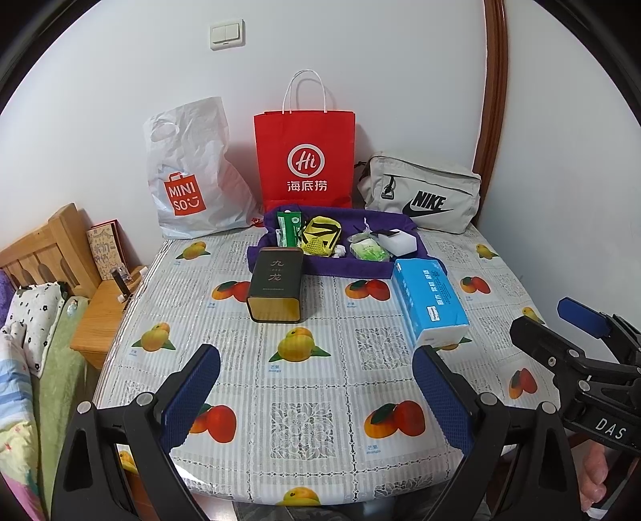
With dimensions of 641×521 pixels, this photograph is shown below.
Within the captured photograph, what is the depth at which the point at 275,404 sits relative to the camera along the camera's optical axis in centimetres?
28.9

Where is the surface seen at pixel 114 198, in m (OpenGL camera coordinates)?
(-0.683, 0.272, -0.590)

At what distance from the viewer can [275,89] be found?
1.618ft

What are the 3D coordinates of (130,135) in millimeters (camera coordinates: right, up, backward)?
(-555, 425, -478)

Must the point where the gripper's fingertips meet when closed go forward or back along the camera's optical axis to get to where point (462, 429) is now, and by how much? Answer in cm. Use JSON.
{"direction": "back", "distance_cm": 7.0}

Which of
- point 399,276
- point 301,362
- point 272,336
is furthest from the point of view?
point 399,276

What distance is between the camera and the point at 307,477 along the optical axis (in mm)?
219

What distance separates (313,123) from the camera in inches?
18.39

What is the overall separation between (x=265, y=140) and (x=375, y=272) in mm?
380

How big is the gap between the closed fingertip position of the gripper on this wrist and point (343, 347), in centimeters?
24.1

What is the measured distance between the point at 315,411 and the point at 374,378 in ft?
0.31

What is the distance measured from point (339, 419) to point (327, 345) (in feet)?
0.38

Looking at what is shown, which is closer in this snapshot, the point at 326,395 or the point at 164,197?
the point at 326,395

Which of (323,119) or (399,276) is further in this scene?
(323,119)

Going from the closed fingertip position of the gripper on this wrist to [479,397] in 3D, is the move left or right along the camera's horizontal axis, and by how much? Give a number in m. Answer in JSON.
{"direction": "right", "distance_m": 0.058}

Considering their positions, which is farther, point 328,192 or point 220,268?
point 328,192

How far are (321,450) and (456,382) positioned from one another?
24.3 cm

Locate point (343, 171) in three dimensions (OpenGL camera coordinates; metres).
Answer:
(0.063, 0.256, -0.547)

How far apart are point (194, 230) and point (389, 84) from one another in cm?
65.5

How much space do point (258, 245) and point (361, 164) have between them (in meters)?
0.40

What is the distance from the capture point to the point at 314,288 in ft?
1.47

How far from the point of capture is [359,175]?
67.2 centimetres

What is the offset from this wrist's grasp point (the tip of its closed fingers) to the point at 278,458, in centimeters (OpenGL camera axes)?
(-4.5, -18.1, -10.5)

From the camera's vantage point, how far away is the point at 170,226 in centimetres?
53.0

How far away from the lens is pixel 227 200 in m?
0.51

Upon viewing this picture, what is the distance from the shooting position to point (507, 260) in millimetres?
640

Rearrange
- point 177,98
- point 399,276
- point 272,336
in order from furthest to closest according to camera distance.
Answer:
point 177,98, point 399,276, point 272,336
